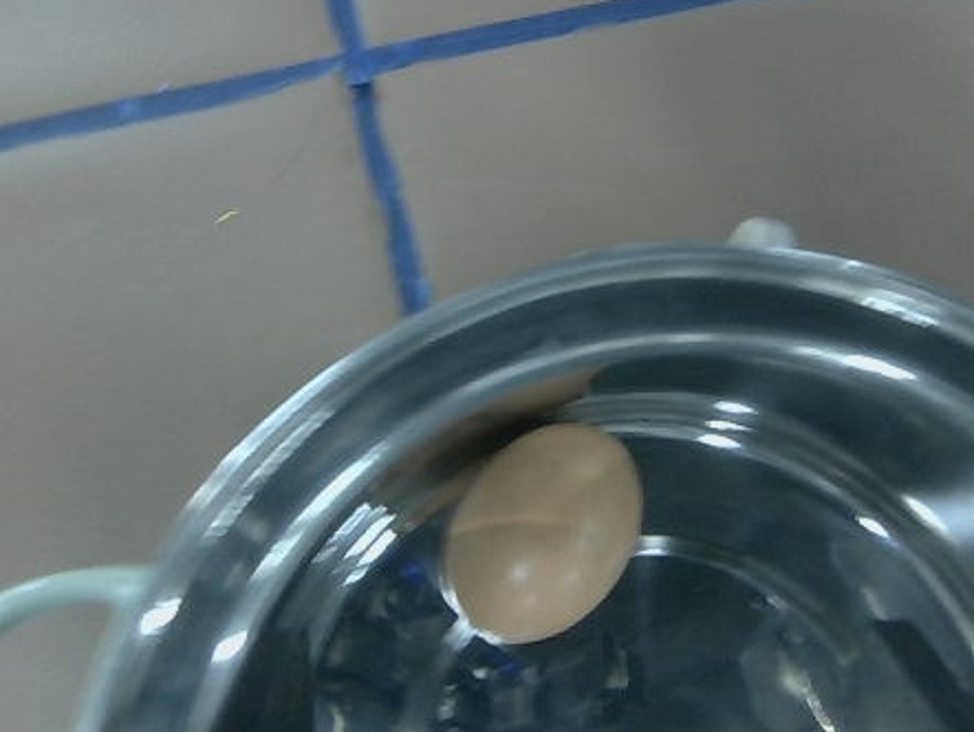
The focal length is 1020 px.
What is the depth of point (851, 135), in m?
0.362
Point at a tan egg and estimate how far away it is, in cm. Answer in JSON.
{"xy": [540, 545], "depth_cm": 25.3}
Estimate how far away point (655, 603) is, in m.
0.272
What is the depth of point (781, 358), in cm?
22.2
